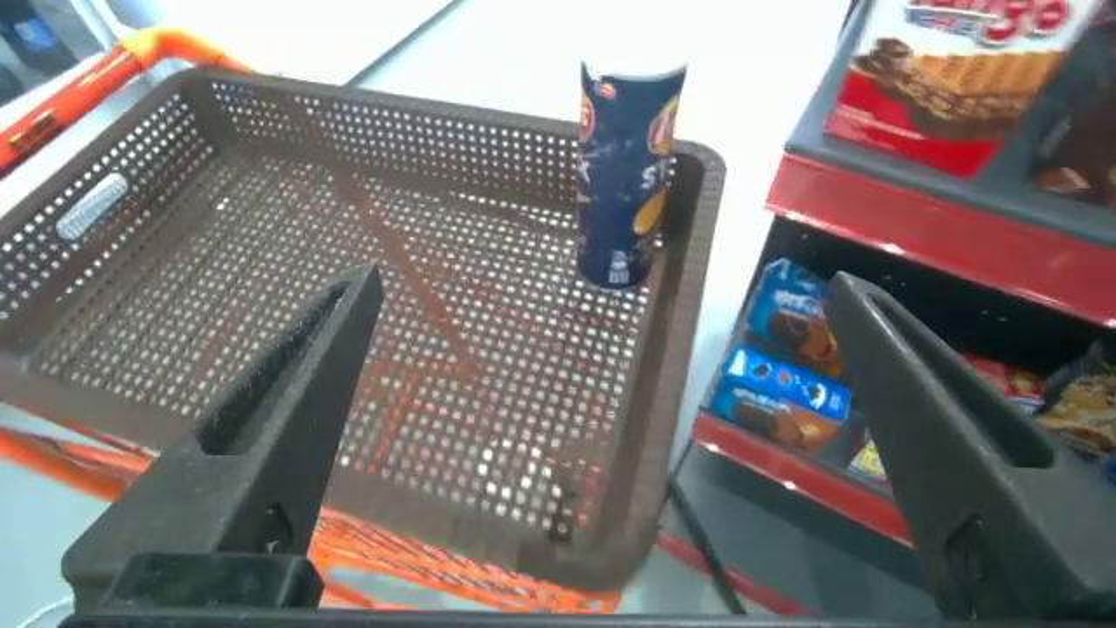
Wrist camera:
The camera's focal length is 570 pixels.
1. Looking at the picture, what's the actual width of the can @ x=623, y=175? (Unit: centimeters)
About 6.4 centimeters across.
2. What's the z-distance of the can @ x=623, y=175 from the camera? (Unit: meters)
It's 0.378 meters away.
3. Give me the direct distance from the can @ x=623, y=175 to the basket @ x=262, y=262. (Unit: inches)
Estimated: 13.5 inches.
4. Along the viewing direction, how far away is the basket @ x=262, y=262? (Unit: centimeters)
Looks like 51.5 centimeters.
